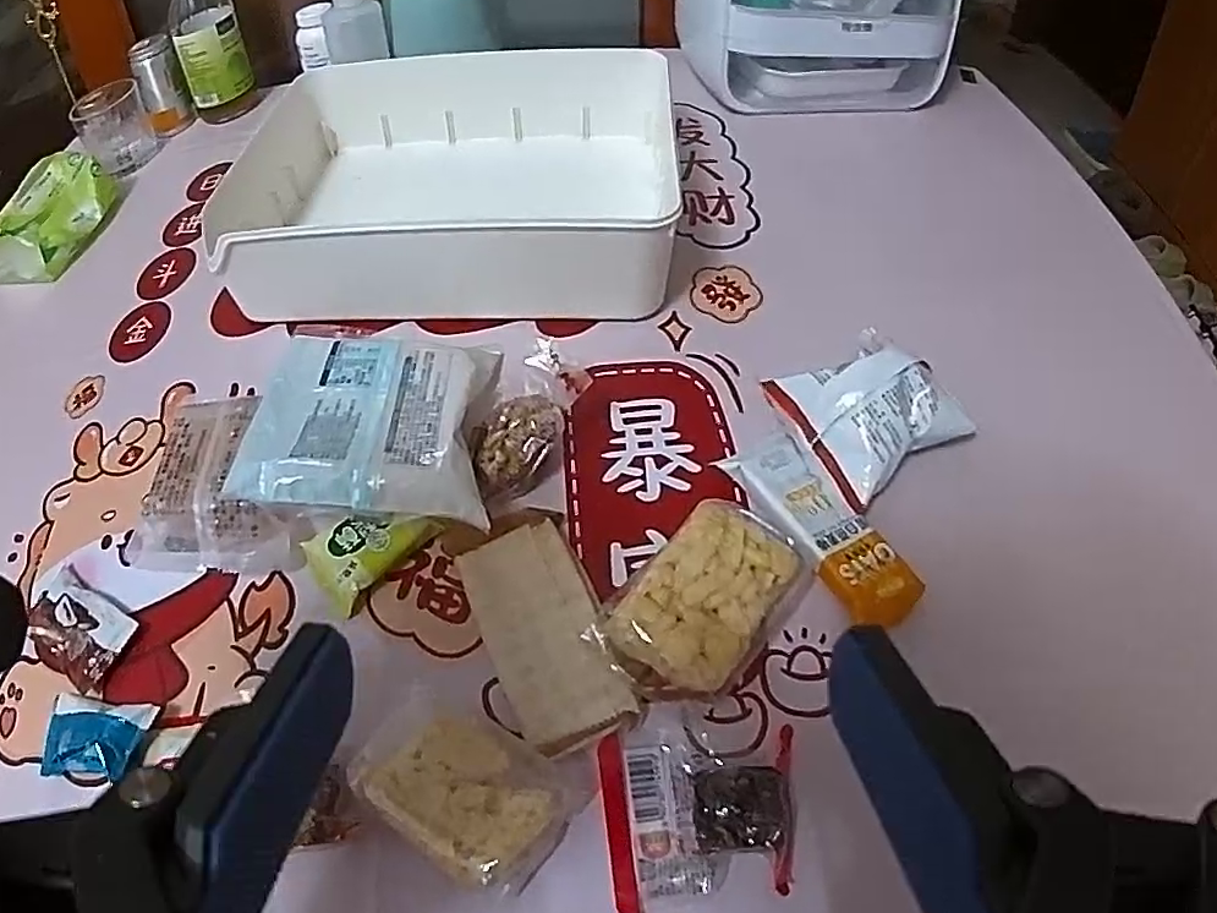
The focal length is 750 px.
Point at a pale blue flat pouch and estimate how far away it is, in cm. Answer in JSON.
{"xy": [368, 436], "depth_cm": 36.7}
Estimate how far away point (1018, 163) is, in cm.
61.5
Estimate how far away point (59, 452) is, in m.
0.433
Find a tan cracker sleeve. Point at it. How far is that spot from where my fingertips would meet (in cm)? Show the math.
Where the fingertips would meet: at (595, 638), depth: about 12.9 cm
Tan cracker sleeve: at (546, 632), depth: about 34.3 cm
Forward = object depth - fingertip depth = 34.3 - 12.9 = 21.4 cm
Right of the fingertips: about -2.2 cm
Down from the fingertips: about 5.7 cm
Distance = sqrt(forward^2 + right^2 + down^2) = sqrt(21.4^2 + (-2.2)^2 + 5.7^2) = 22.3 cm
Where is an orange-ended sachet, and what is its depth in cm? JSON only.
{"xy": [845, 540], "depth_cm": 36.0}
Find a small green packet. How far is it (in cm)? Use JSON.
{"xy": [368, 552], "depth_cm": 36.7}
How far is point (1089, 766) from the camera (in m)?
0.294
